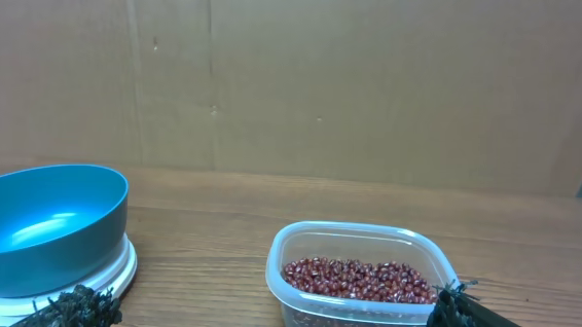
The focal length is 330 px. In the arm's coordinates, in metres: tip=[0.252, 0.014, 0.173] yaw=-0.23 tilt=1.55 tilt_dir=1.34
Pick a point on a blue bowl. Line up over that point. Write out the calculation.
Blue bowl: pixel (36, 221)
Going straight down, the gripper lands: below the picture
Gap right in the picture ≈ -0.266 m
Gap up in the picture ≈ 0.248 m
Picture right, in the arm's axes = (cos(yaw), sin(yaw)) = (cos(-0.23), sin(-0.23)) = (0.974, -0.228)
Picture up, in the arm's axes = (-sin(yaw), cos(yaw)) = (0.228, 0.974)
Move = gap right × picture right + gap up × picture up = -0.266 × (0.974, -0.228) + 0.248 × (0.228, 0.974) = (-0.203, 0.302) m
Target = tip + move = (0.252, 0.014) + (-0.203, 0.302) = (0.049, 0.316) m
Length of the move = √((-0.203)² + 0.302²) = 0.364 m
Lined up to begin with (within 0.02 m)? 0.364 ≥ 0.02, so no
